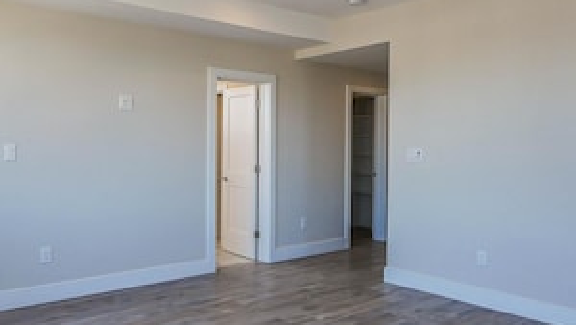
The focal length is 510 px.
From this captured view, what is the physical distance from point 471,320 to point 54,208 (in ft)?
11.6

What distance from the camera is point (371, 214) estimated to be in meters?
7.99

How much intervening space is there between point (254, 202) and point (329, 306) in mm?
2051

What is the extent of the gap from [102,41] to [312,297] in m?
2.97

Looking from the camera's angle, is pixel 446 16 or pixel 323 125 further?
pixel 323 125

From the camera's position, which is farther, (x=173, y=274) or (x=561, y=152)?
(x=173, y=274)

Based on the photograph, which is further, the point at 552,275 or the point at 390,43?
the point at 390,43

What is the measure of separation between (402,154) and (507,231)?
1215mm

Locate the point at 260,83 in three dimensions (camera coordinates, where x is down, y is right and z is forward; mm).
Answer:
(-922, -327, 5928)

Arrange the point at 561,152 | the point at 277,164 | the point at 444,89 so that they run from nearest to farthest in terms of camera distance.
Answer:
the point at 561,152
the point at 444,89
the point at 277,164

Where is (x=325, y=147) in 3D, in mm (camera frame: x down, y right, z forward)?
(-200, 468, 6447)

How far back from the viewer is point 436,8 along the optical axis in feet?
15.4

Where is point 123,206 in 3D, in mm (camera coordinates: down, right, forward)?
(410, -1544, 4779)

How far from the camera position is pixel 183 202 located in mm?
5200

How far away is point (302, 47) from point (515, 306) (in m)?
3.42

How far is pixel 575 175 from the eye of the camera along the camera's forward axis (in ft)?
12.7

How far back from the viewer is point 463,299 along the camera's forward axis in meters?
4.52

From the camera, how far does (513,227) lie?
4.21 m

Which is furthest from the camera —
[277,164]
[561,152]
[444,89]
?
[277,164]

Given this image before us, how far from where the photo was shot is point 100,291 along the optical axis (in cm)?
460

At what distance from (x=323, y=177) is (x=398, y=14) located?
227 centimetres

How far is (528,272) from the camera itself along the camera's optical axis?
4.12 meters

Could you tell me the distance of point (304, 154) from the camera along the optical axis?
624 cm
